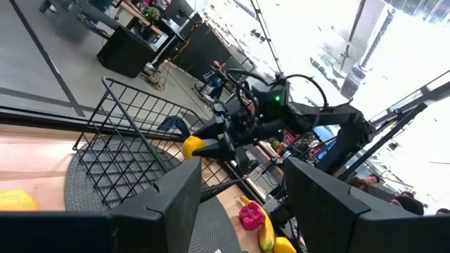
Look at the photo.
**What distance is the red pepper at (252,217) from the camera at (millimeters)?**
590 millimeters.

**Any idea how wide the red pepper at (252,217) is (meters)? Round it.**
0.06 meters.

